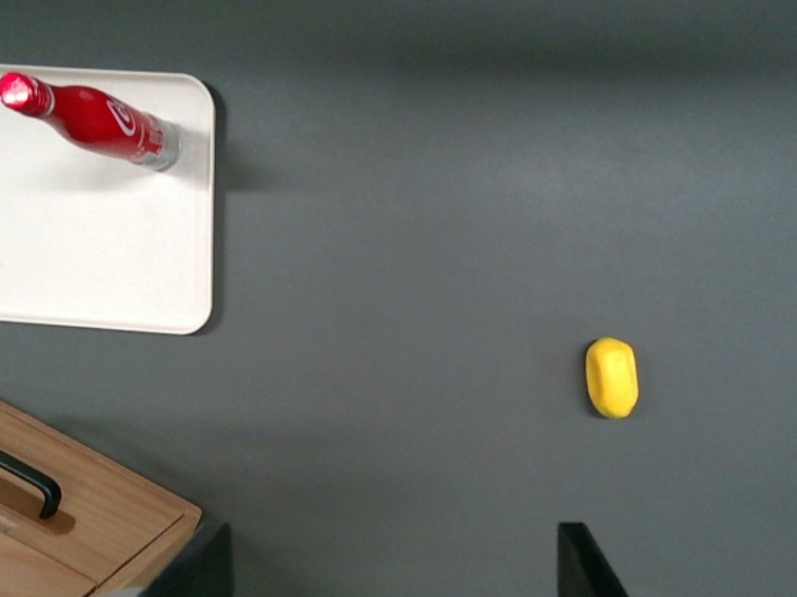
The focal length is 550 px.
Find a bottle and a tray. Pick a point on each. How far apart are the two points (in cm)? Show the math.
Bottle: at (93, 120), depth ≈ 44.6 cm
Tray: at (80, 236), depth ≈ 58.6 cm
Offset across the image ≈ 11.9 cm
Depth offset = 58.6 − 44.6 = 14.0 cm
Straight-line distance = √(offset across the image² + depth offset²) = √(11.9² + 14.0²) = 18.4 cm
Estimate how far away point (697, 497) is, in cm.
59.6
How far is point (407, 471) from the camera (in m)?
0.606
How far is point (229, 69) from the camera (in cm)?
55.6
